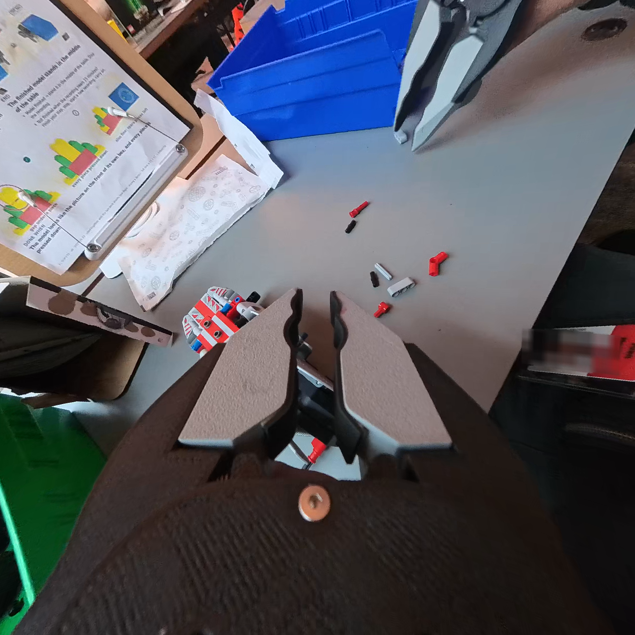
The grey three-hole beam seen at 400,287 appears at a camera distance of 23.7 centimetres.
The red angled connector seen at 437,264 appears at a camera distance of 23.4 centimetres.
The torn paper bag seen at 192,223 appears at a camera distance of 40.3 centimetres.
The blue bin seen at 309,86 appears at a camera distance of 34.6 centimetres.
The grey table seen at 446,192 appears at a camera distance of 27.3 centimetres.
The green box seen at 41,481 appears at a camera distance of 20.4 centimetres.
